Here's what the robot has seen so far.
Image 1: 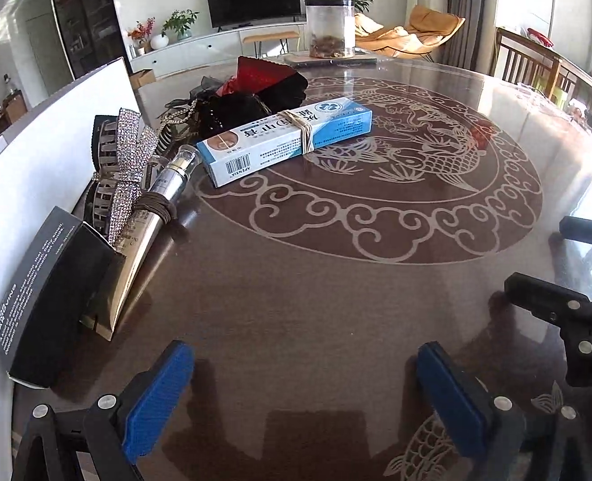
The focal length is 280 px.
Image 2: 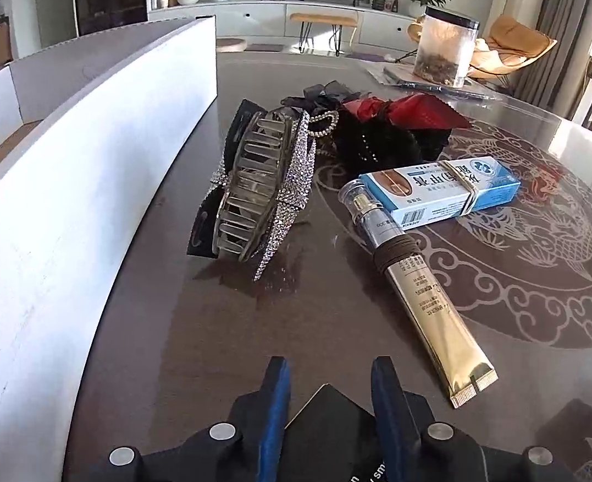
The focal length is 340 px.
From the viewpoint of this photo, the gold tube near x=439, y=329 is 14.9 cm away.
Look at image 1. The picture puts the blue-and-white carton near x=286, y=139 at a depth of 19.1 cm.
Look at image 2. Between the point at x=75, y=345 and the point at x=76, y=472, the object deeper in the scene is the point at x=75, y=345.
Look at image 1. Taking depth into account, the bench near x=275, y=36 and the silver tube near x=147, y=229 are 258.4 cm apart.
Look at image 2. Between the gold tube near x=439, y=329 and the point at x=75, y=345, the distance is 17.7 cm.
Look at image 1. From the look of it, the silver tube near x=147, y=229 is 14.8 cm from the camera.
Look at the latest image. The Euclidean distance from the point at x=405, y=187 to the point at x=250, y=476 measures 19.2 cm.
